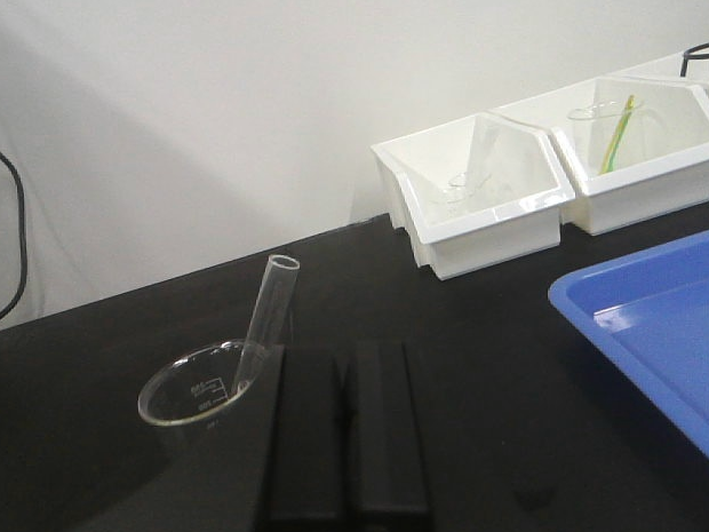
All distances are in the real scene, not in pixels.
| est. distance the point at (x=337, y=132) to the point at (x=358, y=219) | 5.1 inches |
| the point at (x=574, y=236) observed depth | 23.2 inches |
| range the point at (x=129, y=447) to the point at (x=574, y=236) | 18.3 inches |
| camera-to-point at (x=627, y=189) distance | 21.8 inches |
| the point at (x=565, y=103) camera range | 28.8 inches |
| depth reading for the point at (x=337, y=132) | 30.6 inches |
| estimated 3D distance, the point at (x=627, y=189) to the point at (x=527, y=217) | 3.9 inches |
